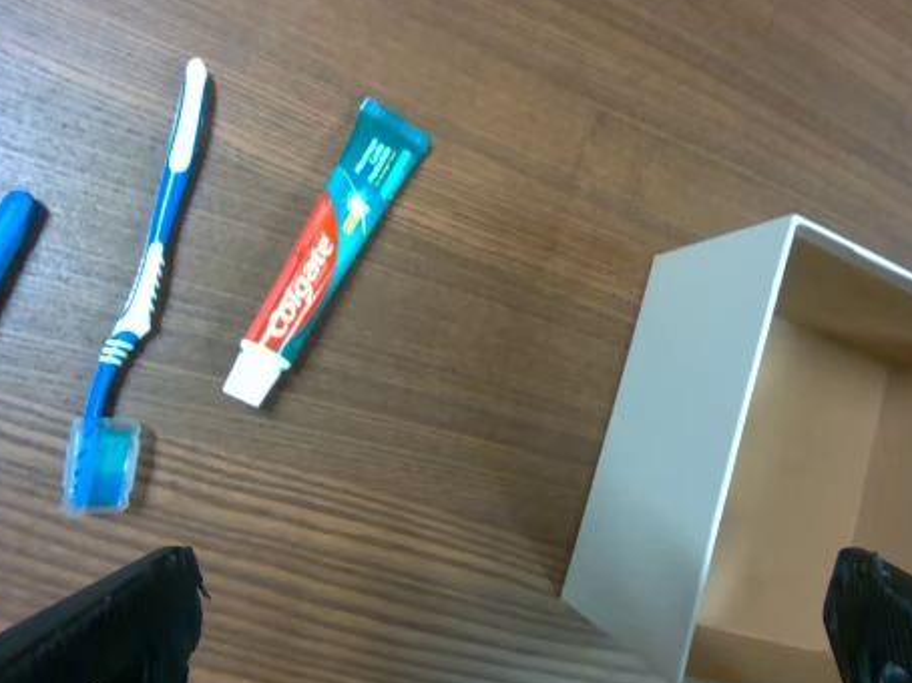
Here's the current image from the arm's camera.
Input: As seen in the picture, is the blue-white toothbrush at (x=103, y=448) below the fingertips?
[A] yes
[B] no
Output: [B] no
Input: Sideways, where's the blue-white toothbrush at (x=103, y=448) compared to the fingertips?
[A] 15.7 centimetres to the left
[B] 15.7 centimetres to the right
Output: [A] 15.7 centimetres to the left
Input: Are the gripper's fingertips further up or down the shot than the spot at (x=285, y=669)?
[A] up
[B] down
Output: [A] up
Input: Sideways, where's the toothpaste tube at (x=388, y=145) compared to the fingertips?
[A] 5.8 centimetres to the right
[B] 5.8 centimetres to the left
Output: [B] 5.8 centimetres to the left
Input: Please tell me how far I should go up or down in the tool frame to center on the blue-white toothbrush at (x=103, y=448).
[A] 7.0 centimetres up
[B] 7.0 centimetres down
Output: [B] 7.0 centimetres down
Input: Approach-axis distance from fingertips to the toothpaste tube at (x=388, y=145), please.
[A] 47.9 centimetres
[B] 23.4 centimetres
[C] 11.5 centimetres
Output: [B] 23.4 centimetres
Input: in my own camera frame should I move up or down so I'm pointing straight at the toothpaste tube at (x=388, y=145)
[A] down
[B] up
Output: [B] up
